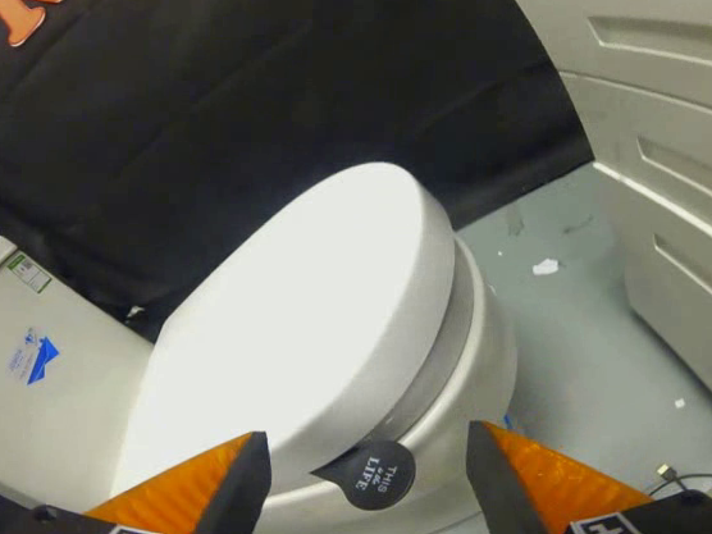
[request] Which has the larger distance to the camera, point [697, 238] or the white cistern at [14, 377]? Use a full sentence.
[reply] Checking point [697, 238] against the white cistern at [14, 377], the farther from the camera turns out to be the white cistern at [14, 377].
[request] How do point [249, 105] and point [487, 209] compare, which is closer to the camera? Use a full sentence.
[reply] For point [249, 105] versus point [487, 209], closer to the camera is point [249, 105].
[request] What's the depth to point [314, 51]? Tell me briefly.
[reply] The distance between the lens and point [314, 51] is 788 mm.
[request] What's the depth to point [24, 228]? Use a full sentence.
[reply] In this image, the depth of point [24, 228] is roughly 1038 mm.
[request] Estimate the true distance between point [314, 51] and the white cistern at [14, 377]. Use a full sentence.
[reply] The distance from point [314, 51] to the white cistern at [14, 377] is 871 mm.
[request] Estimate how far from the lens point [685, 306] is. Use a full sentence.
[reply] The estimated depth of point [685, 306] from the camera is 362 mm.
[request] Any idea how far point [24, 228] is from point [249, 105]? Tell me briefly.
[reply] From point [24, 228] to point [249, 105] it is 889 mm.
